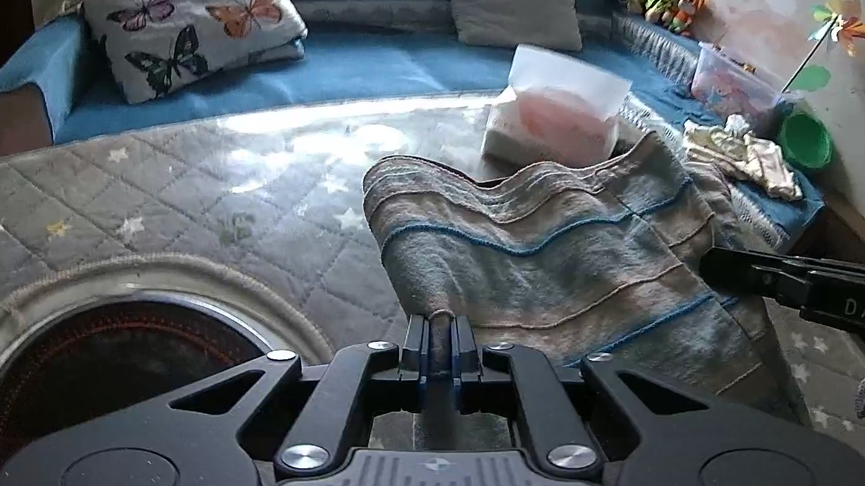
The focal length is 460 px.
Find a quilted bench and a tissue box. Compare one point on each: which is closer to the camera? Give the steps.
Quilted bench: pixel (190, 195), depth ≈ 34.1 cm
Tissue box: pixel (553, 128), depth ≈ 42.3 cm
Depths: 34.1 < 42.3
Closer to the camera: quilted bench
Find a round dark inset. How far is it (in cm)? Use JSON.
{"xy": [110, 374], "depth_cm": 21.3}
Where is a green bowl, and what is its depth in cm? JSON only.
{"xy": [806, 140], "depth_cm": 134.5}
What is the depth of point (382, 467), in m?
0.060
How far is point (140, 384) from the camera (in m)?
0.215
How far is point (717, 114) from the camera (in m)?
1.559
